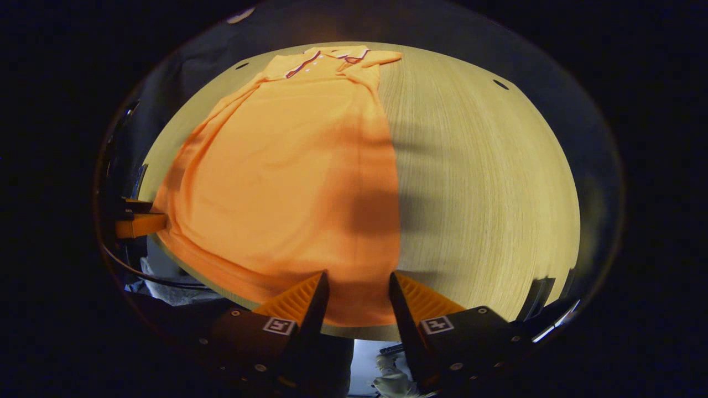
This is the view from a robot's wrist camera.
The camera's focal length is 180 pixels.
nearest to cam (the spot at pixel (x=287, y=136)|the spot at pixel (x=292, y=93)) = The spot at pixel (x=287, y=136)
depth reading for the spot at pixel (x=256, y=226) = 14.1 centimeters
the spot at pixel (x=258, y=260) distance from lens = 13.2 centimeters
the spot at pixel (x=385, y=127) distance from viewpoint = 17.2 centimeters
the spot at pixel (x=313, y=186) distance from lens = 15.1 centimeters
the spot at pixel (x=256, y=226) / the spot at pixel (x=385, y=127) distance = 16.9 centimeters
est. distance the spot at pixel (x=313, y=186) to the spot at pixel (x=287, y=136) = 7.5 centimeters
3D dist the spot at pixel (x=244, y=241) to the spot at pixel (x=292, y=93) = 22.7 centimeters
